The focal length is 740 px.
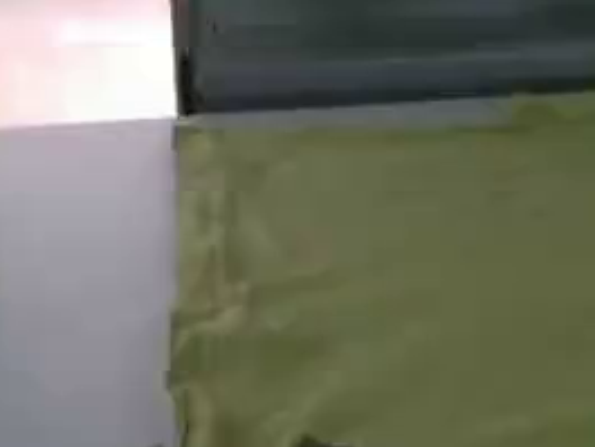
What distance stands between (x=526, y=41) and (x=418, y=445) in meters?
1.22

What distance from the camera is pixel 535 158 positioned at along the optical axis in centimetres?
52.1

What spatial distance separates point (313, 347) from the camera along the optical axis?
287mm

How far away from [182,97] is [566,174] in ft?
2.32

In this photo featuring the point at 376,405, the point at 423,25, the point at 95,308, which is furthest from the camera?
the point at 423,25

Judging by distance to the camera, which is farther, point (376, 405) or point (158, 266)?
point (158, 266)

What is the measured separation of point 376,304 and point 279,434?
0.325 ft

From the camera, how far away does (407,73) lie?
1.23 meters

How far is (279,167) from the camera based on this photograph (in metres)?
0.50

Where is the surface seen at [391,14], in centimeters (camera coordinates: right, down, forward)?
(18.1, -41.5, 157.2)

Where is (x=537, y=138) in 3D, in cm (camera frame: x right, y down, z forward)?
(16.9, -5.9, 56.9)

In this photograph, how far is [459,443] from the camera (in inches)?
9.26

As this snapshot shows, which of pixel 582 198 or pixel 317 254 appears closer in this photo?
pixel 317 254

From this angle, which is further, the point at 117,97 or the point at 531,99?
the point at 117,97

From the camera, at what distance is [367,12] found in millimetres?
1561

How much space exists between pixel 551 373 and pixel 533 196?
0.636 feet

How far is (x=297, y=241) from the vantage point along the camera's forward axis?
0.38 metres

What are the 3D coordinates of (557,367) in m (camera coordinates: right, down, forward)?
(0.092, 0.052, 0.278)

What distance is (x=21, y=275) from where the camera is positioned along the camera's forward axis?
35.2 centimetres

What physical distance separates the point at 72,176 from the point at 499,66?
902 millimetres

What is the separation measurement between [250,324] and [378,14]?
1.36m

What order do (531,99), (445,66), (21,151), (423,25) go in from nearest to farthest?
(21,151) < (531,99) < (445,66) < (423,25)

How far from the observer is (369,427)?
242 millimetres
